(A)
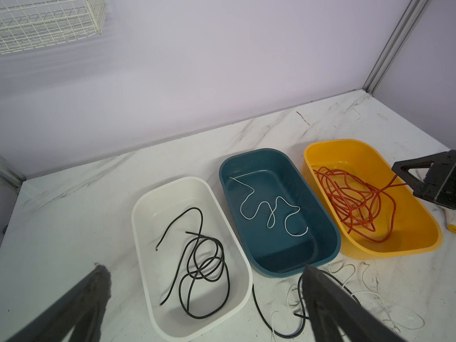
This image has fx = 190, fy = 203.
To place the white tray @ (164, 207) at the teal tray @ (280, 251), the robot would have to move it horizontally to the right in the image.
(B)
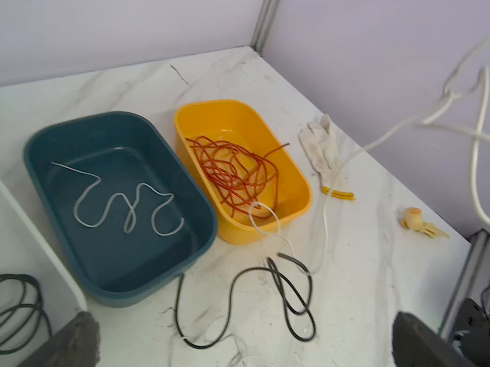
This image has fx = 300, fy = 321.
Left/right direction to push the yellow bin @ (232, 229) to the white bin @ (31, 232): left.
